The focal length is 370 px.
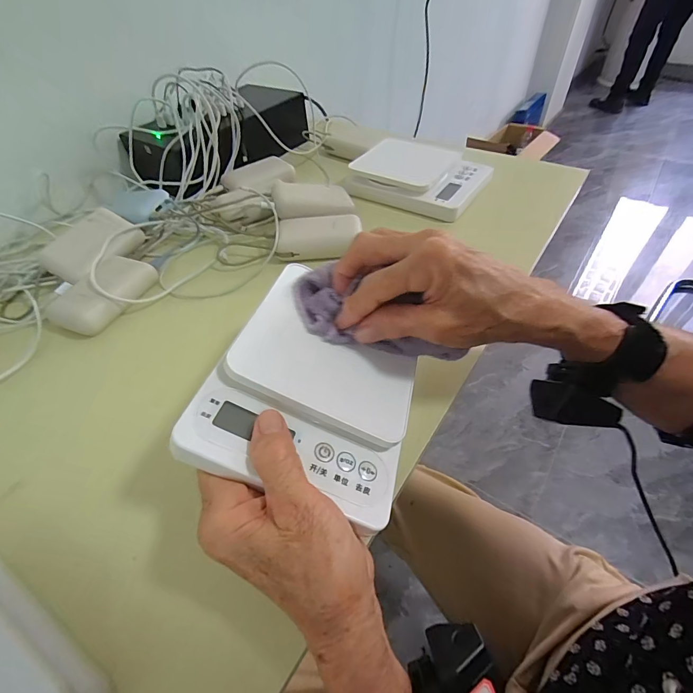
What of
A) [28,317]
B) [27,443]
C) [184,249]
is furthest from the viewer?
[184,249]

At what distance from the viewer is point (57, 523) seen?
0.251 meters

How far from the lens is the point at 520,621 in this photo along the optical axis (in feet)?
1.284

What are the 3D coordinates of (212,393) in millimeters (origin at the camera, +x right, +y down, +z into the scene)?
(-81, 28, 222)

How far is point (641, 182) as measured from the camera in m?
1.988

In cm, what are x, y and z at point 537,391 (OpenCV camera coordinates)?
(14.6, 3.4, 28.1)

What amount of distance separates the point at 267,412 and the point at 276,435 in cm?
1.8

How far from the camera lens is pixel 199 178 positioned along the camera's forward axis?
1.749 ft

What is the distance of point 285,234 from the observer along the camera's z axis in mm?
432

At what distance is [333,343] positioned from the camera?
265mm

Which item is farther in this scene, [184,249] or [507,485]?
[507,485]

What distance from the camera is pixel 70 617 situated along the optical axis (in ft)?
0.701

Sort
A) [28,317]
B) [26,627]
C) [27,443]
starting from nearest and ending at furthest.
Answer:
[26,627] → [27,443] → [28,317]

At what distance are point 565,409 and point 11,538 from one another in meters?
0.394

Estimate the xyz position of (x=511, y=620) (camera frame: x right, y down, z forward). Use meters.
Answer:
(0.179, 0.298, 0.399)

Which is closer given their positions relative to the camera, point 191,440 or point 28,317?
point 191,440

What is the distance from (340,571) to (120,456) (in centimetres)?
20.8

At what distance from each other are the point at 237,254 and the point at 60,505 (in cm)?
30.1

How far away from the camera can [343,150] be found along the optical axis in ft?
2.003

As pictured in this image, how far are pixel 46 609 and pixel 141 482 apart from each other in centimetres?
8.0

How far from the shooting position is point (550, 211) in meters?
0.611

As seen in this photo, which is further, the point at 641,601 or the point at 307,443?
the point at 641,601

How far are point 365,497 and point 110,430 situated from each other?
8.90 inches
